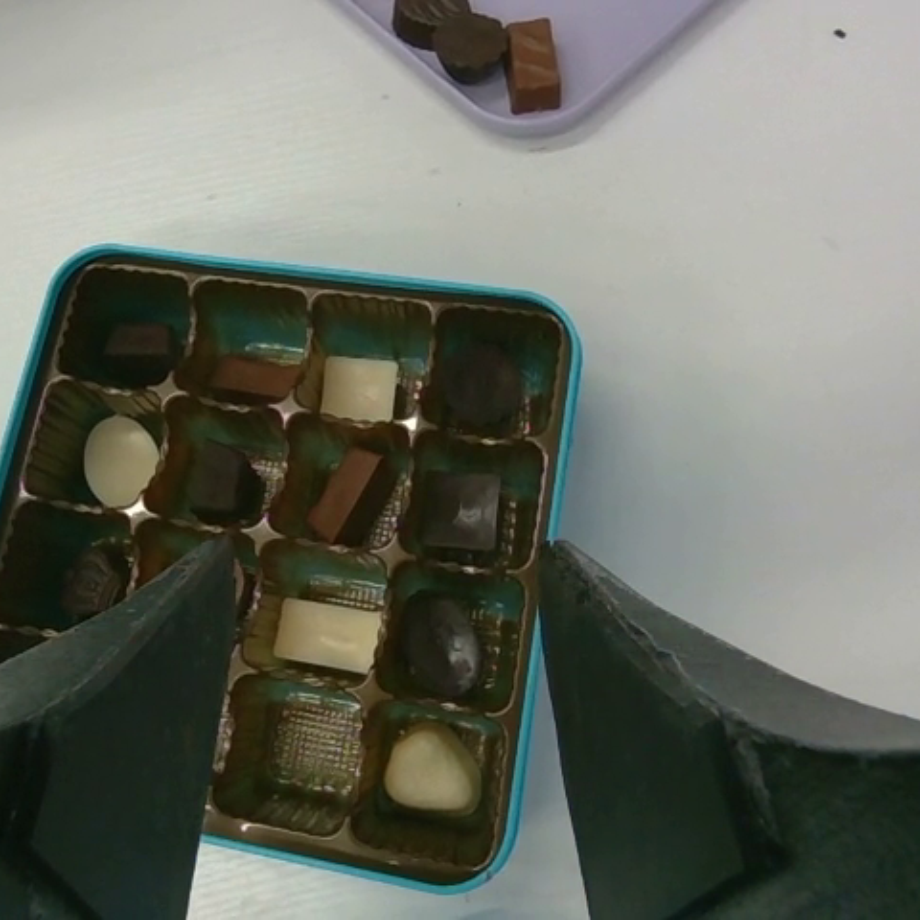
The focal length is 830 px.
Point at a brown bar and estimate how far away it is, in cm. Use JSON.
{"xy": [535, 68], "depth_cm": 33.4}
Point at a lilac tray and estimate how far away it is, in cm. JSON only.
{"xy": [625, 46], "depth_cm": 35.0}
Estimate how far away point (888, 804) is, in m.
0.048
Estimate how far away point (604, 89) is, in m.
0.340
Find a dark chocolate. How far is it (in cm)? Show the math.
Position in the image: (439, 633)
Edge pixels: (440, 593), (440, 696)
Apparent size = 696 - 593 = 103 px
Actual size: about 3.3 cm
Depth = focal length * actual size / apparent size = 830 * 3.3 / 103 = 26.6 cm
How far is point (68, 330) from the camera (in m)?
0.289
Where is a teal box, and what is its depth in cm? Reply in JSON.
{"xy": [156, 317], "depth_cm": 30.4}
